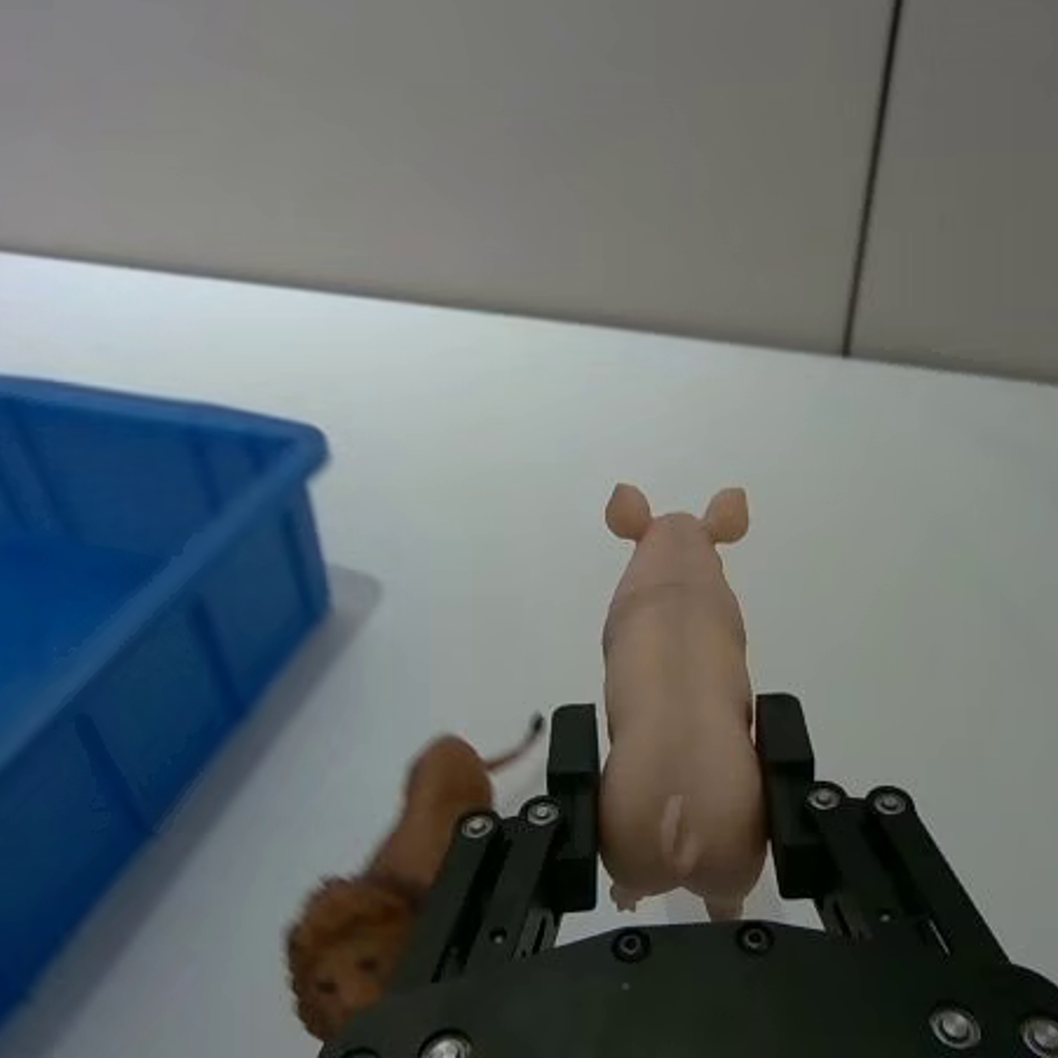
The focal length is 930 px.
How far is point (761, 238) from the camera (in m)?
0.49
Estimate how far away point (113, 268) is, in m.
0.58
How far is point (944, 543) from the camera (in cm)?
37.9
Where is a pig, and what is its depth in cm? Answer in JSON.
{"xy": [683, 787], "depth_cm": 15.4}
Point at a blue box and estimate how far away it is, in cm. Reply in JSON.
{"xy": [116, 575], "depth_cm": 35.1}
